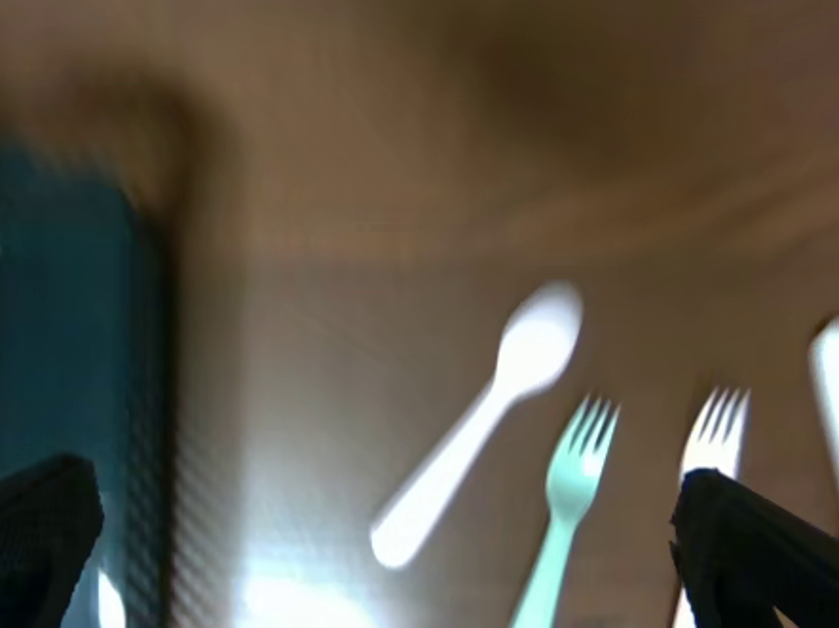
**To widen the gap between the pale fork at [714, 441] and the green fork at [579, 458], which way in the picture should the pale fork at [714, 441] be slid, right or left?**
Right.

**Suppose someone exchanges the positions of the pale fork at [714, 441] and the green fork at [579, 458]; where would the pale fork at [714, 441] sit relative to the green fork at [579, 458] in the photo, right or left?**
Left.

